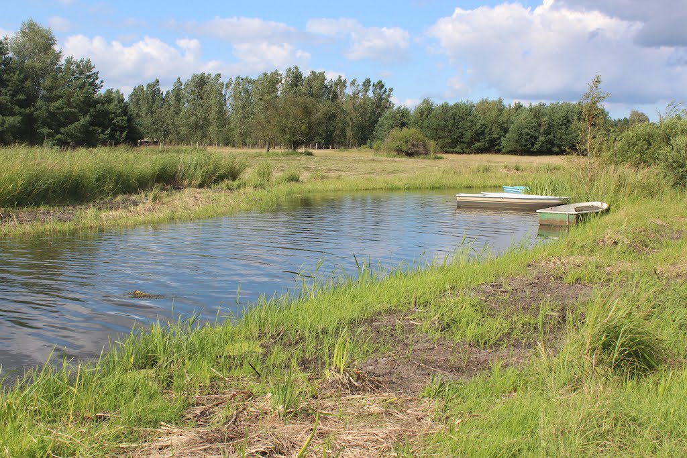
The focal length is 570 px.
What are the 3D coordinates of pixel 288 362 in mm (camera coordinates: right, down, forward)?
(-539, 1301, 5594)

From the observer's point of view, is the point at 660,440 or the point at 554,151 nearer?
the point at 660,440

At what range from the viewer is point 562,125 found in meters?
79.8

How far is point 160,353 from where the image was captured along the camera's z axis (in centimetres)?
562

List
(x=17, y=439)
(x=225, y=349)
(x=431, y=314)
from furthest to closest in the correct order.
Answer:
(x=431, y=314) > (x=225, y=349) > (x=17, y=439)

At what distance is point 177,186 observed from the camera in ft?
83.2

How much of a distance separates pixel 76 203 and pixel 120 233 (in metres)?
4.82

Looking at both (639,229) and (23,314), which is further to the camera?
(639,229)

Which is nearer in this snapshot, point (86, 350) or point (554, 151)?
point (86, 350)

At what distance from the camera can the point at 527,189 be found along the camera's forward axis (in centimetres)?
2733

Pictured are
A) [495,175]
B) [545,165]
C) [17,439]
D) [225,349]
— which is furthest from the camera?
[545,165]

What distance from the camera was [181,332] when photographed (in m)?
6.25

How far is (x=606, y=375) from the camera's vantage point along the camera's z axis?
4.93 meters

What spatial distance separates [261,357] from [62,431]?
6.90 ft

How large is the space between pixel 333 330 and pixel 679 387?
11.1ft

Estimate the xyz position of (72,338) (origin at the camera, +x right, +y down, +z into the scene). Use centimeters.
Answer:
(-333, 134, 705)

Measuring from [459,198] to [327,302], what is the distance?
18.6m

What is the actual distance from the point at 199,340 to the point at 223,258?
663cm

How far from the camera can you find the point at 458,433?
12.9ft

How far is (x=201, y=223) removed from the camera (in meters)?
18.2

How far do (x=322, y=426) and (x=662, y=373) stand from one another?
121 inches

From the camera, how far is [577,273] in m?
9.20

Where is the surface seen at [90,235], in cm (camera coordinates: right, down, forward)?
(-677, 18, 1534)
